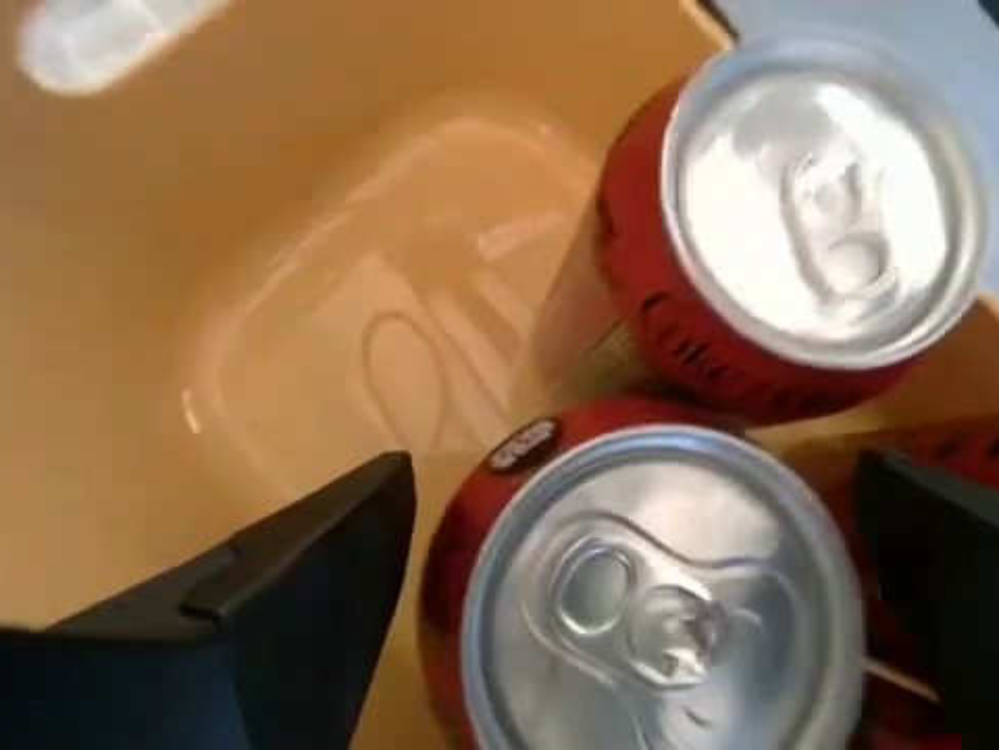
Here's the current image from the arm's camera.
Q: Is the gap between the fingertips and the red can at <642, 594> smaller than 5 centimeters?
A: yes
